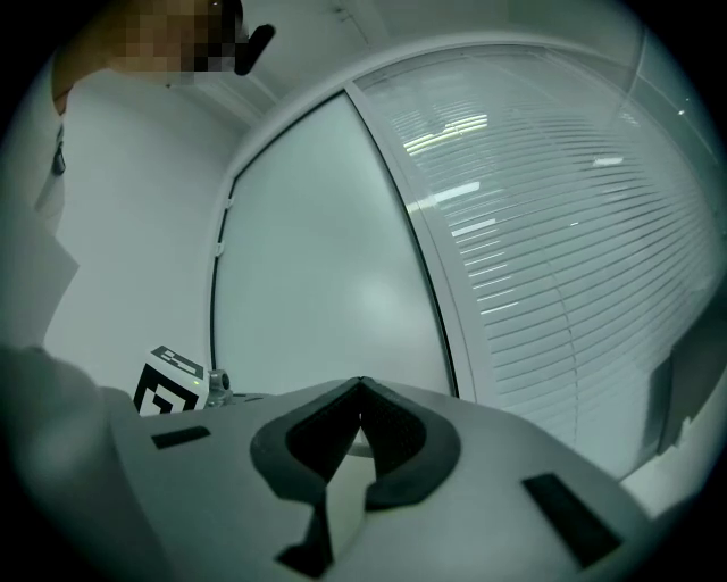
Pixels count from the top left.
**If you measured straight from the door at (331, 274) to point (403, 197) with a ruler, what would you get?**
22.4 cm

**If you measured straight from point (315, 376) to point (276, 344) with a ruler, what would you get?**
15.5 cm

**If you measured straight from point (512, 318) to point (412, 242) with a ruler, what would you get?**
21.5 cm

**If you measured straight from point (219, 217) to point (203, 269) with a ruler, what would you get?**
33.1 cm

